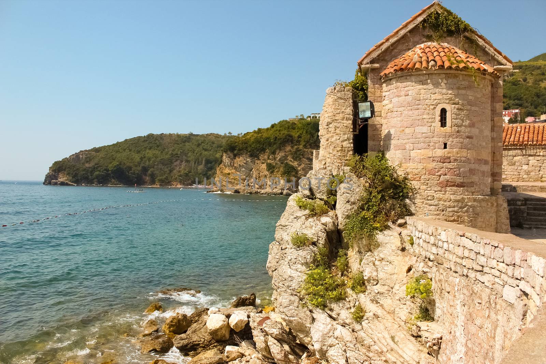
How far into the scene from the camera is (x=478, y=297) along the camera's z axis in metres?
5.64

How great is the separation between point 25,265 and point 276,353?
20326mm

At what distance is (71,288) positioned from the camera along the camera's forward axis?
18.2 meters

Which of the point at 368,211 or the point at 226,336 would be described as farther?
the point at 226,336

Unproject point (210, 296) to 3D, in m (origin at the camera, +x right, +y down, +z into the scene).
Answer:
(-3.03, 5.58, 17.05)

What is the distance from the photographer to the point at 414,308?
764cm

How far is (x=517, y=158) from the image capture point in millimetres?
20797

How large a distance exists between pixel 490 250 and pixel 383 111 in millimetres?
6089

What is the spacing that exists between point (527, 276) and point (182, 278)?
59.7 feet

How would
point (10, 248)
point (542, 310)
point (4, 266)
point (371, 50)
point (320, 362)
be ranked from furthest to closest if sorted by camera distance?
point (10, 248) > point (4, 266) > point (371, 50) > point (320, 362) > point (542, 310)

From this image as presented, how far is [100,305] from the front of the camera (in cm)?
1591

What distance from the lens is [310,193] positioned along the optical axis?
39.2ft

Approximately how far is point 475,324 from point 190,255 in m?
22.0

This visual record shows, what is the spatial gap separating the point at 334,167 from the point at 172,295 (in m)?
10.9

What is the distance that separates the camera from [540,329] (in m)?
3.34

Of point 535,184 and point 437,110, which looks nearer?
point 437,110

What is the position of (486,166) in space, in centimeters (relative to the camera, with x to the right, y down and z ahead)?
(590, -43, 971)

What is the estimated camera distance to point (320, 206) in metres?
11.2

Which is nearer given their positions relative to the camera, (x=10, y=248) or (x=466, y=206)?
(x=466, y=206)

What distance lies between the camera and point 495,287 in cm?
520

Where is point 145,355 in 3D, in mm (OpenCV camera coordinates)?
(-4317, 5911, 11906)

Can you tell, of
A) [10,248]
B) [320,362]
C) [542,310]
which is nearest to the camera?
[542,310]

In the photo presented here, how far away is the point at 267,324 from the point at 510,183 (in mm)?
17559
